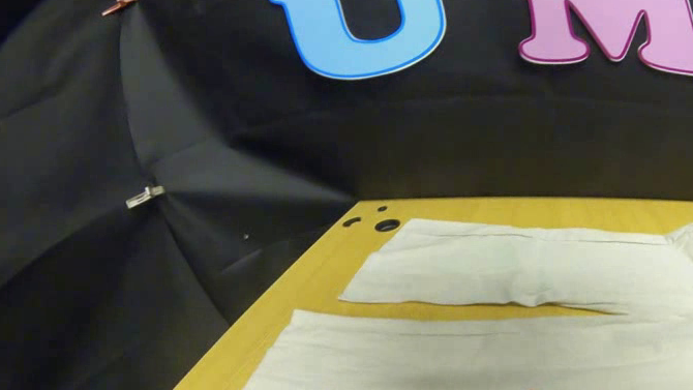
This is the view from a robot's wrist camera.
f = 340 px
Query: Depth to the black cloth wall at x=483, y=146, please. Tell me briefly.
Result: The black cloth wall at x=483, y=146 lies at roughly 59.8 centimetres from the camera.
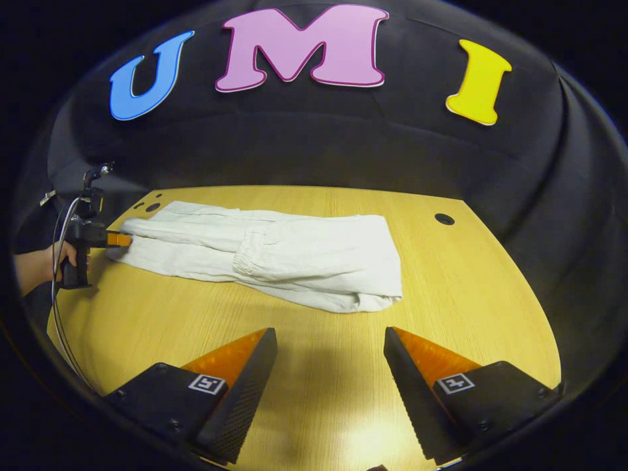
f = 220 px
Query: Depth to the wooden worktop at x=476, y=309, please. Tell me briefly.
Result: The wooden worktop at x=476, y=309 lies at roughly 25.5 centimetres from the camera.
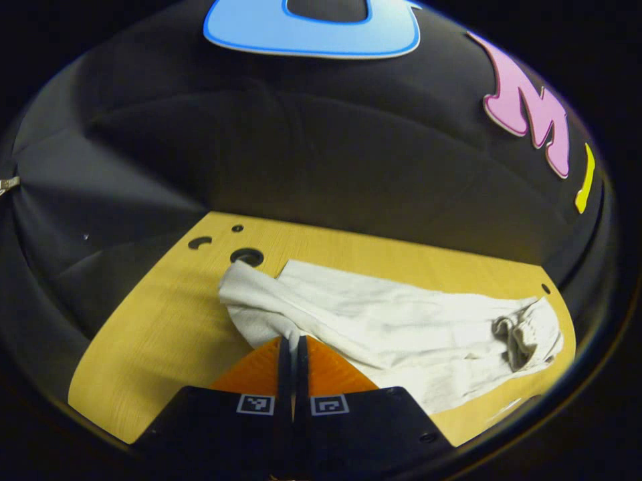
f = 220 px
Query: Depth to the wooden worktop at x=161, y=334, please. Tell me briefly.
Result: The wooden worktop at x=161, y=334 lies at roughly 17.0 centimetres from the camera.
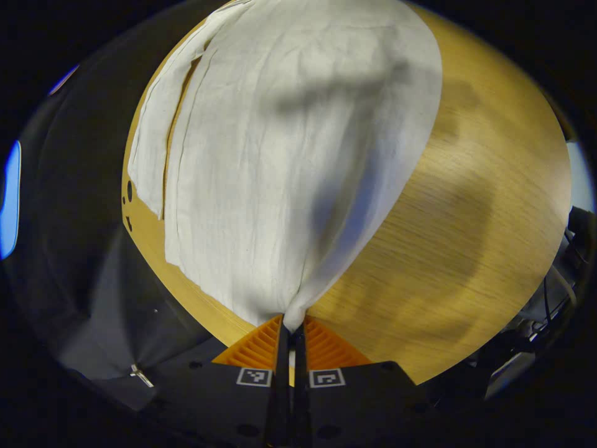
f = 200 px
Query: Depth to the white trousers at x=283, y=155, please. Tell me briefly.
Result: The white trousers at x=283, y=155 lies at roughly 11.5 centimetres from the camera.
